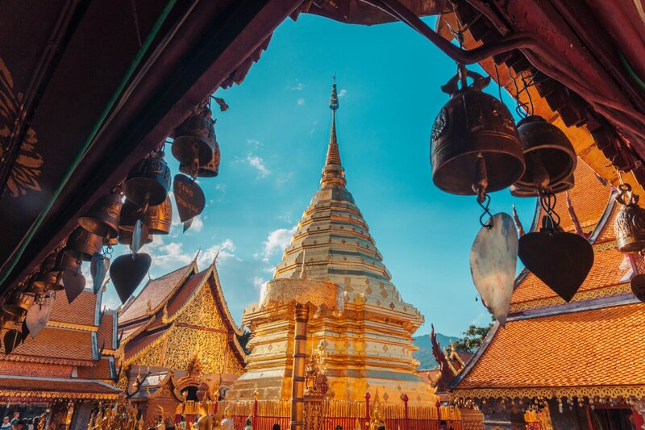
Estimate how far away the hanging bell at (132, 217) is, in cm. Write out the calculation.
Edges: (129, 201), (129, 232)
Physical size ≈ 22.2 cm
Size in the image = 232 - 201 = 31 px
Focal length ≈ 380 px
Distance = focal length × physical size / size in the image = 380 × 22.2 / 31 = 272.1 cm
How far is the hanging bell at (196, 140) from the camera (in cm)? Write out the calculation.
Edges: (198, 109), (198, 167)
Physical size ≈ 34.9 cm
Size in the image = 167 - 109 = 58 px
Distance = focal length × physical size / size in the image = 380 × 34.9 / 58 = 228.7 cm
